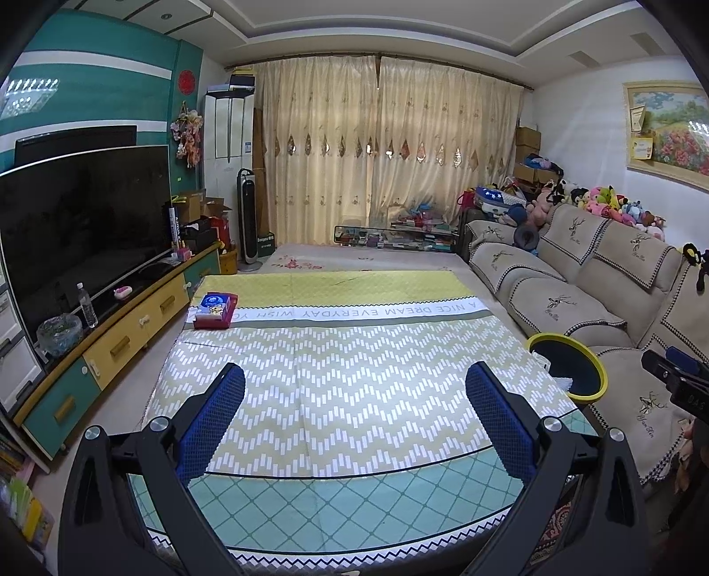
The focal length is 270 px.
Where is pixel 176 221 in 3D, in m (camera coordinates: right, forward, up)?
(-1.318, 1.686, 0.535)

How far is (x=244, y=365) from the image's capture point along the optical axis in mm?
352

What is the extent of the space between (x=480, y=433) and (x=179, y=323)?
1.91 meters

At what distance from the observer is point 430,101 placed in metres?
2.28

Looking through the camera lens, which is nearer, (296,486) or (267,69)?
(296,486)

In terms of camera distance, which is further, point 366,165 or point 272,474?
point 366,165

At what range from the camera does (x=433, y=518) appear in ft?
0.57

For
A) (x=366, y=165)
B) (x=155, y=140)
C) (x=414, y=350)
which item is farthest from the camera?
(x=366, y=165)

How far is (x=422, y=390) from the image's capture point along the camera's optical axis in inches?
12.97

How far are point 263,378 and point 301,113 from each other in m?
2.93

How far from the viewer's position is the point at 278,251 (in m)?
2.53

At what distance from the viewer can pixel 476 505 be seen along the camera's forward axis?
18.0 cm

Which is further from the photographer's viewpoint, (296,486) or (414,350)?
(414,350)

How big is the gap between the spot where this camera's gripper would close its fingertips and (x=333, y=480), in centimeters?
16.7

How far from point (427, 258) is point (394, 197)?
2.934 ft

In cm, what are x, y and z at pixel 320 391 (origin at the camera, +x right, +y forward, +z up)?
(-4.0, 32.1, -12.2)

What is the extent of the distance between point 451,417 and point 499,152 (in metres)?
3.13

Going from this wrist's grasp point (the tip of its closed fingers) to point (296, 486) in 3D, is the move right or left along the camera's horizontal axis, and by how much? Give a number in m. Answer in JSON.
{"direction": "left", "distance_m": 0.053}

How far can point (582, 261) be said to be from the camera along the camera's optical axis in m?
1.39

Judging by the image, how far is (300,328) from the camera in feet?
1.46

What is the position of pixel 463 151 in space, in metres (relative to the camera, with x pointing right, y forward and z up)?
(1.193, 2.498, 1.525)

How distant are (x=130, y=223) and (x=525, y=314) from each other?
2.49 m

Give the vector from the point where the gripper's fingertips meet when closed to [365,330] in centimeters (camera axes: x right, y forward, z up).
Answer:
(2.2, 31.7, -2.7)

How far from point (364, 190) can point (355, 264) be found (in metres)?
1.10

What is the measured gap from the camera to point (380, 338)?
43.0 cm

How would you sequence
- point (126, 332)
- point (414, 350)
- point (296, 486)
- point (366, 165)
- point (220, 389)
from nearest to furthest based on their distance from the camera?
point (220, 389), point (296, 486), point (414, 350), point (126, 332), point (366, 165)

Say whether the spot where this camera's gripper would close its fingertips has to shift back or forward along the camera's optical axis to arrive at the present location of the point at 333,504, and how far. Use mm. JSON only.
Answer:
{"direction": "forward", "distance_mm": 60}
